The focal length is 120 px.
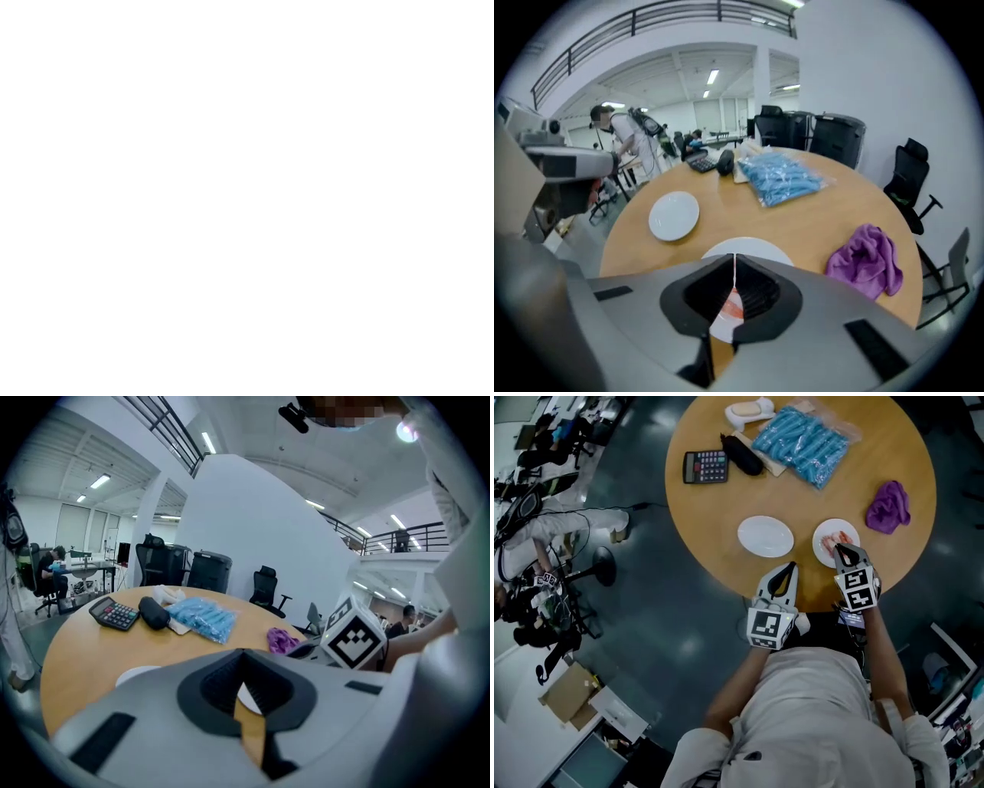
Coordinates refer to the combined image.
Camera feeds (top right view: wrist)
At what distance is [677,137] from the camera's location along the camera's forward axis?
243.5 cm

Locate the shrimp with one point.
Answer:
(730, 307)

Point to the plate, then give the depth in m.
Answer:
(754, 246), 0.183 m

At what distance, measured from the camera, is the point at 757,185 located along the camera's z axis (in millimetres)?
303

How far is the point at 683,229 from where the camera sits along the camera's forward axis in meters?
0.22

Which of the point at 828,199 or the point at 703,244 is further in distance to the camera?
the point at 828,199

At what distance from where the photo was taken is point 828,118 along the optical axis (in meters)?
0.91

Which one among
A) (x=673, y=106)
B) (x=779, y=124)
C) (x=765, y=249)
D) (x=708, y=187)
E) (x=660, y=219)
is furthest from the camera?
(x=673, y=106)

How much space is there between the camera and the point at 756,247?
18.2cm

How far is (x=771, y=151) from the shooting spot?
1.571ft

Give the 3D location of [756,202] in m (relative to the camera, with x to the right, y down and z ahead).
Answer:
(0.050, 0.012, 0.282)

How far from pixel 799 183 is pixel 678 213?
316 millimetres

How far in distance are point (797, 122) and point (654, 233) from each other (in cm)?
198.7

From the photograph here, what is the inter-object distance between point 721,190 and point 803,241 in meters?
0.24

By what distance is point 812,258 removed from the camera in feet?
0.53

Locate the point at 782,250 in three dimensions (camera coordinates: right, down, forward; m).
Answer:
(0.080, 0.090, 0.182)

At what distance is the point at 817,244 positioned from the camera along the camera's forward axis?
0.18 meters

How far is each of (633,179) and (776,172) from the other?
3.46m

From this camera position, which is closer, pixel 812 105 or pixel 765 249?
pixel 765 249
